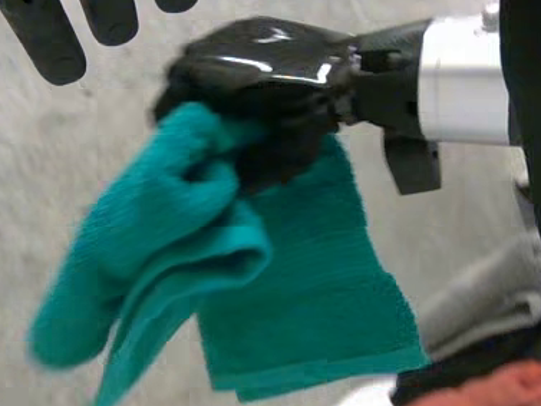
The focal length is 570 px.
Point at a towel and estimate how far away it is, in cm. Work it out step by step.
Position in the image: (505, 293)
Edges: (467, 268), (506, 331)
Apparent size = sqrt((506 - 467)^2 + (331 - 268)^2) = 74 px
True size ≈ 7.8 cm
Distance from the camera = focal length * true size / apparent size = 570 * 7.8 / 74 = 60.1 cm
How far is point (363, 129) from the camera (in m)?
1.237
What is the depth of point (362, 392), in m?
0.951
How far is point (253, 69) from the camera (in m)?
0.305
